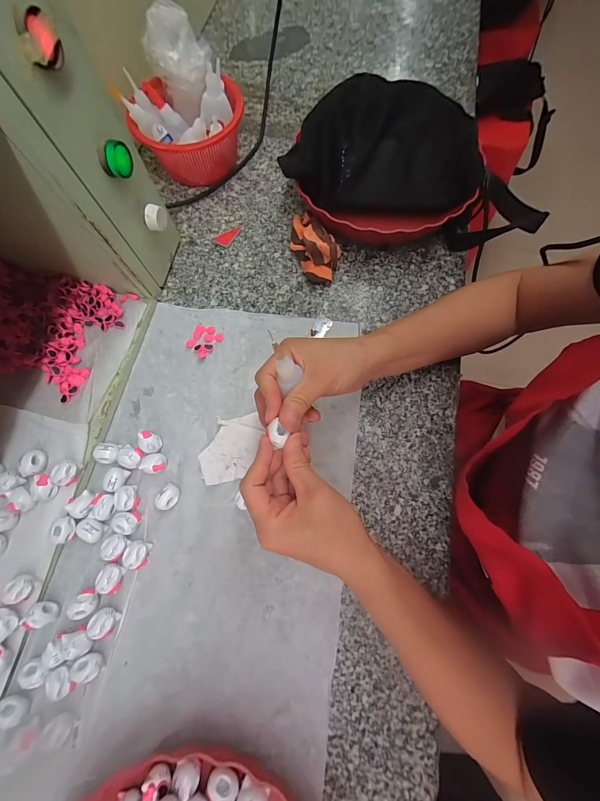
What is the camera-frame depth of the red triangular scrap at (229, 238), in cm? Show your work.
Opposite edges: (214, 242), (241, 229)
Physical span parallel to the image plane ≈ 4.1 cm
Apparent span = sqrt((241 - 214)^2 + (242 - 229)^2) = 30 px
Focal length ≈ 310 px
Depth = focal length * physical span / apparent span = 310 * 4.1 / 30 = 42.4 cm
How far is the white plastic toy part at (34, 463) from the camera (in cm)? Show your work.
Opposite edges: (18, 463), (47, 463)
Physical span parallel to the image plane ≈ 3.0 cm
Apparent span = 47 - 18 = 29 px
Depth = focal length * physical span / apparent span = 310 * 3.0 / 29 = 32.1 cm
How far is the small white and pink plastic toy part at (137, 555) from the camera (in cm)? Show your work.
Opposite edges: (140, 540), (130, 570)
Physical span parallel to the image plane ≈ 3.2 cm
Apparent span = sqrt((140 - 130)^2 + (570 - 540)^2) = 32 px
Depth = focal length * physical span / apparent span = 310 * 3.2 / 32 = 31.0 cm
